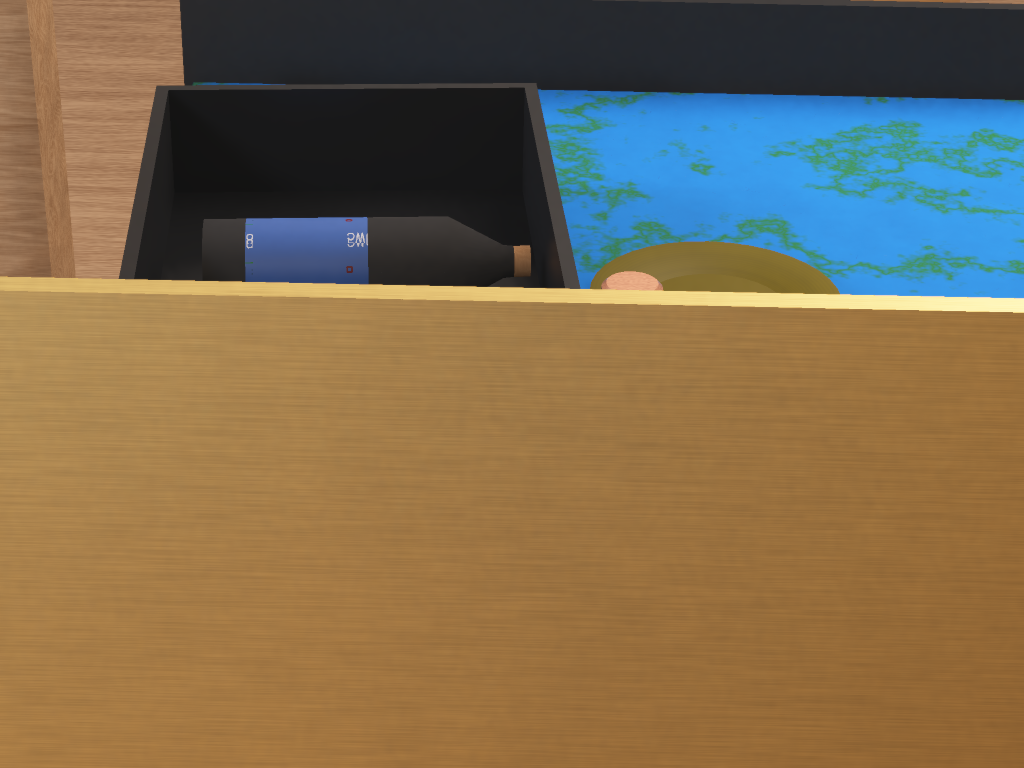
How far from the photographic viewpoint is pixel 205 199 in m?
2.342

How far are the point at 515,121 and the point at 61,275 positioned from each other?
1220 millimetres

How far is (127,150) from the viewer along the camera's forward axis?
4347mm

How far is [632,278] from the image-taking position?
1.899 m

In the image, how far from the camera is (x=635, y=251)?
87.44 inches

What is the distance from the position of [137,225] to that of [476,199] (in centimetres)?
46.6

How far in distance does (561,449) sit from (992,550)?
0.302m

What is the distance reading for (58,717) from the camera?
155.9 cm

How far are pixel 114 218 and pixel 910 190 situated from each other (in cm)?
203.3

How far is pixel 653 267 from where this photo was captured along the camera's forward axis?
7.225 ft

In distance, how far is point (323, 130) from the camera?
91.85 inches

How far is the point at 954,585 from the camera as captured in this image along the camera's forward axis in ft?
4.916

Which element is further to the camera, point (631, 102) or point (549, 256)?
point (631, 102)

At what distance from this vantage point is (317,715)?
1.556 m

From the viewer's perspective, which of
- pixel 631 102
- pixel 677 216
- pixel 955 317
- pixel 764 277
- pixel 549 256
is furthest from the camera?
pixel 631 102

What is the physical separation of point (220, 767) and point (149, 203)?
0.672m

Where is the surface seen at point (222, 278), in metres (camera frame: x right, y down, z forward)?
(-0.271, -0.099, 2.063)

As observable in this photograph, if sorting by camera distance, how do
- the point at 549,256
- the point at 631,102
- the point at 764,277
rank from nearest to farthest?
the point at 549,256, the point at 764,277, the point at 631,102

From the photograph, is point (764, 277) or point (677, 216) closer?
point (764, 277)

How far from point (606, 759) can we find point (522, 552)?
0.612 feet

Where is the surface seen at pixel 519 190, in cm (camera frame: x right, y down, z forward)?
(0.8, -20.9, 237.9)

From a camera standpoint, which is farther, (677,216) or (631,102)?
(631,102)

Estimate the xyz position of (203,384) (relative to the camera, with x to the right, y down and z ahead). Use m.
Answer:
(-0.200, 0.000, 1.427)
